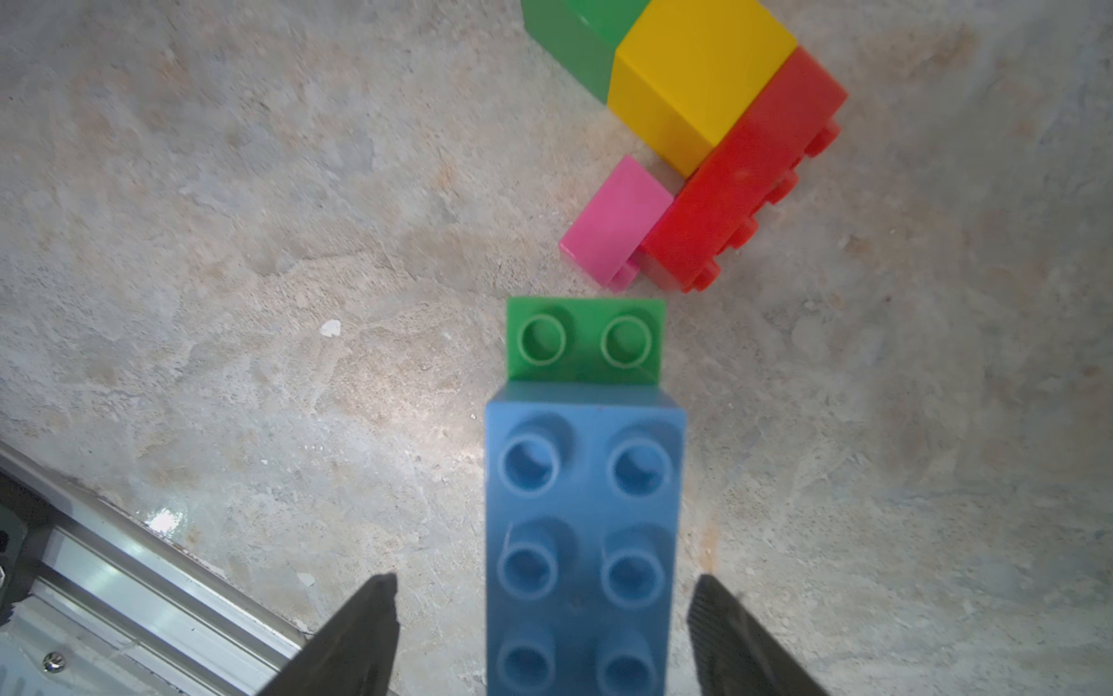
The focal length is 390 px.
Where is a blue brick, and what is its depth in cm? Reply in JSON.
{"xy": [585, 445], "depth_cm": 6.1}
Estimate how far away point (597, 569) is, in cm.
6.3
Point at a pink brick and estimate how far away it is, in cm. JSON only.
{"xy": [624, 211], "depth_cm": 11.8}
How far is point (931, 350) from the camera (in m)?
0.144
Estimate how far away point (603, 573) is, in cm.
6.0
